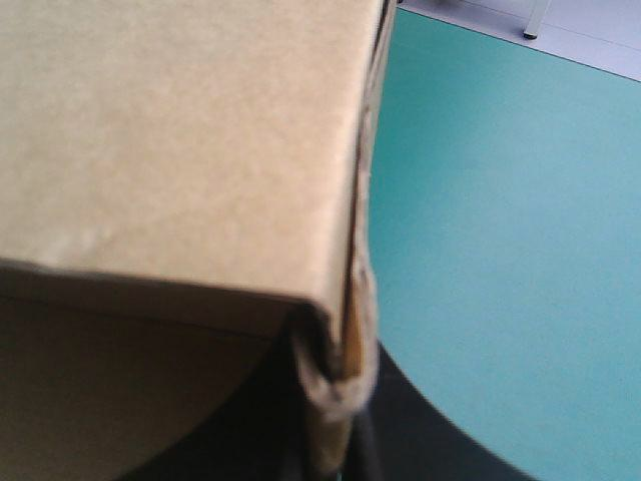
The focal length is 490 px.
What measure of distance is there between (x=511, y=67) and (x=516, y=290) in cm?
21.6

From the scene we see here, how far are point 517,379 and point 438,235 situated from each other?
90 millimetres

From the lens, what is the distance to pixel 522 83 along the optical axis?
394 mm

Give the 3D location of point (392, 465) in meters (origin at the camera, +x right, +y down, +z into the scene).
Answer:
(0.009, 0.031, 0.062)

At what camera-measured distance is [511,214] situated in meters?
0.307

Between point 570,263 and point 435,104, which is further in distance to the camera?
point 435,104

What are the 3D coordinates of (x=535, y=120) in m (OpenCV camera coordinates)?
(0.158, -0.071, 0.365)

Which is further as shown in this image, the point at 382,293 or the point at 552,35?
the point at 552,35

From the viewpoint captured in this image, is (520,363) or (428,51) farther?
(428,51)

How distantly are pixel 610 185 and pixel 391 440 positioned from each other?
0.316 metres

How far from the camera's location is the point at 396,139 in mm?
349

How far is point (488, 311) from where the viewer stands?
26.6 cm

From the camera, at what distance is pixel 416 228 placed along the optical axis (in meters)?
0.299

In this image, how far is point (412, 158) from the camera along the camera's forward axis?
0.337 m

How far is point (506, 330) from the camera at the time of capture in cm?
25.9

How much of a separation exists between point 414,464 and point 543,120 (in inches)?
13.92

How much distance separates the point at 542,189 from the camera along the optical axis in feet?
1.052
